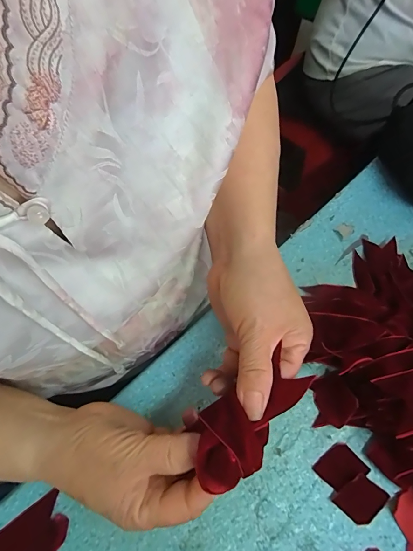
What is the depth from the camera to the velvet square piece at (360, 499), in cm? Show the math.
Edges: (343, 486), (376, 515)
Physical span across the line of sight ~ 3.5 cm
Span in the image = sqrt((376 - 343)**2 + (515 - 486)**2) = 44 px
Focal length ~ 340 px
Depth = focal length * physical span / span in the image = 340 * 3.5 / 44 = 27.0 cm
